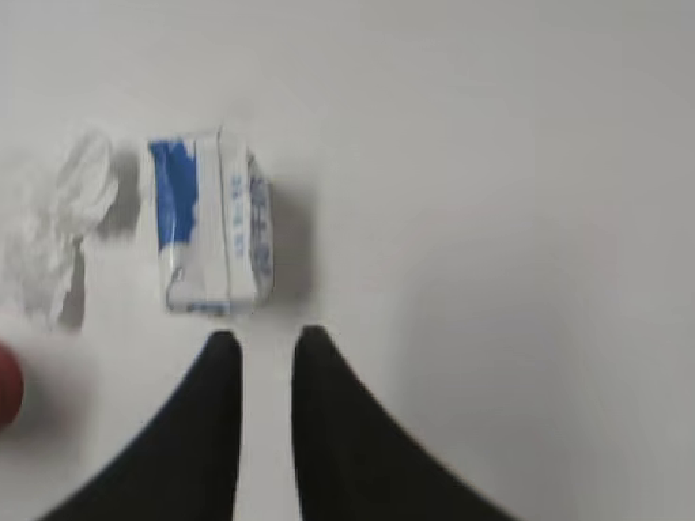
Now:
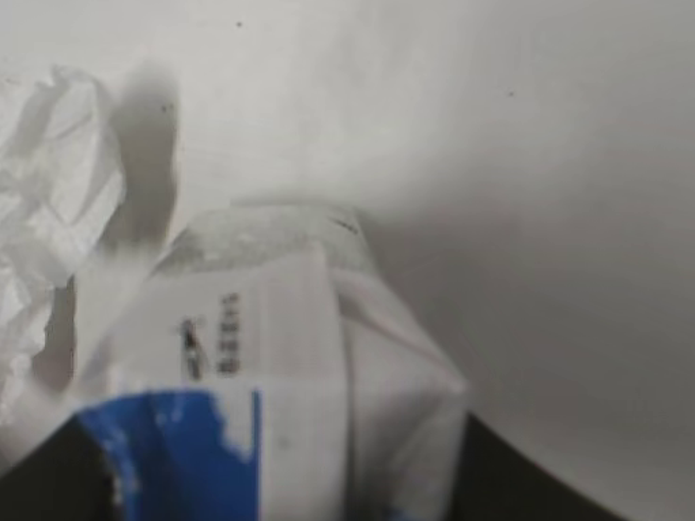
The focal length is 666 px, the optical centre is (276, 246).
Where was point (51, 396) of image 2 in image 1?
[71, 333]
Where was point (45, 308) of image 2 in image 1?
[71, 266]
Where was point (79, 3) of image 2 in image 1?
[86, 113]
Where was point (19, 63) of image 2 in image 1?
[53, 144]
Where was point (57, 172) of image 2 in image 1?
[87, 177]
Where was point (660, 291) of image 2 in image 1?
[378, 215]
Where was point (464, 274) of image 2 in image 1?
[290, 221]
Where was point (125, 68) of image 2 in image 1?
[111, 141]
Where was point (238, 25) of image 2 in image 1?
[167, 116]
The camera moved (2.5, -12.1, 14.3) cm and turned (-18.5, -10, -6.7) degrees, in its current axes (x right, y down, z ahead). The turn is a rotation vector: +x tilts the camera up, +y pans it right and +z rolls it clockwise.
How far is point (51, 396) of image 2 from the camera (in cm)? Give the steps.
In image 1: (71, 333)
Lens distortion: small
Corrected for the turn = (71, 333) rotated by (18.5, 10, 6.7) degrees = (196, 99)
Shift in y = 99 − 396 = -297 px
Pixels from centre = 99 − 246 = -147 px
Depth = (focal length × move down − pixels from centre × move ahead) / shift = (666 × (-12.1) − (-147) × 14.3) / (-297) = (-8058.6 − (-2102.1)) / (-297) = -5956.5 / (-297) = 20.1 cm
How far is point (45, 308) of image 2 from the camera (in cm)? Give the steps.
In image 1: (71, 266)
Lens distortion: small
Corrected for the turn = (71, 266) rotated by (18.5, 10, 6.7) degrees = (199, 31)
Shift in y = 31 − 308 = -277 px
Pixels from centre = 31 − 246 = -215 px
Depth = (focal length × move down − pixels from centre × move ahead) / shift = (666 × (-12.1) − (-215) × 14.3) / (-277) = (-8058.6 − (-3074.5)) / (-277) = -4984.1 / (-277) = 18.0 cm
